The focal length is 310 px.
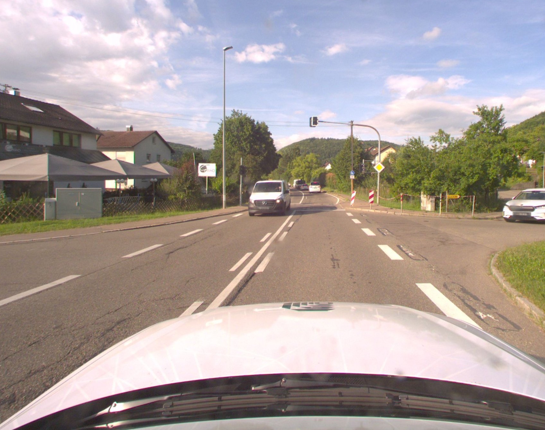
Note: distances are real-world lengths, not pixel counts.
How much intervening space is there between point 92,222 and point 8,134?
21.2 metres

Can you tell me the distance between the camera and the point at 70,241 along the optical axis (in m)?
11.0

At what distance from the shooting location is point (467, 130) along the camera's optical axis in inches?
713

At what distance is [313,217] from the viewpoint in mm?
14786

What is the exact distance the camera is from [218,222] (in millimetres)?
14319

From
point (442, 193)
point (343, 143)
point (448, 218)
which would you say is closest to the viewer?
point (448, 218)

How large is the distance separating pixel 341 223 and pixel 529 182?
43.6 metres

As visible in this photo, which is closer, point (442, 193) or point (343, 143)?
point (442, 193)

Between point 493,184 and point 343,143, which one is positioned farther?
point 343,143

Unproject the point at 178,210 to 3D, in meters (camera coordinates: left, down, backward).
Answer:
(5.85, -0.36, -20.71)

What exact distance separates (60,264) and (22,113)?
29.0 m

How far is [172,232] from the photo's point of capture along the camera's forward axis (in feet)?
38.7

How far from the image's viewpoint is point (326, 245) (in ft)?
25.4

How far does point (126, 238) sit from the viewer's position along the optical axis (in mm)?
10932

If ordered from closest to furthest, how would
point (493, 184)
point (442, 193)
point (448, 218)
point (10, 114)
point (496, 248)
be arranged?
1. point (496, 248)
2. point (448, 218)
3. point (442, 193)
4. point (493, 184)
5. point (10, 114)

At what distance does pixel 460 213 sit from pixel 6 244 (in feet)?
66.7

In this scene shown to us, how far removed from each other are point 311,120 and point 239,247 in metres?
16.0

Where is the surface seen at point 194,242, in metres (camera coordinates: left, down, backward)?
(2.14, 0.74, -9.25)

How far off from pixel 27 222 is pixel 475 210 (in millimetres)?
23429

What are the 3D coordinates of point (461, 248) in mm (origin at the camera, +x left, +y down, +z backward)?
(-4585, 807, -7163)

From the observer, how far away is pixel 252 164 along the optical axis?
3964 centimetres

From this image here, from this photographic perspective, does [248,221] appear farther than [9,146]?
No

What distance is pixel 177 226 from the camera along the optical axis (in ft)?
44.0
